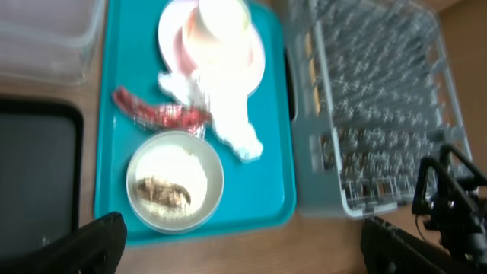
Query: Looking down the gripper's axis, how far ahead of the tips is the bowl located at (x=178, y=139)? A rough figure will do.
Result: 23cm
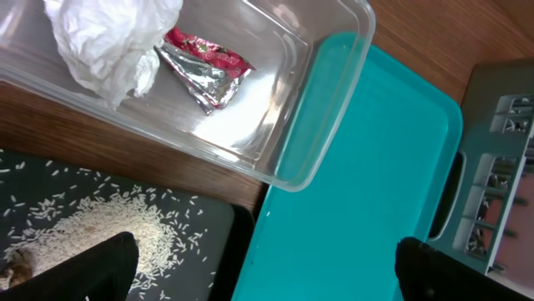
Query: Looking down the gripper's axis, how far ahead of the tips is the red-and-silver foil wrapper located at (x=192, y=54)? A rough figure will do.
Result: 20cm
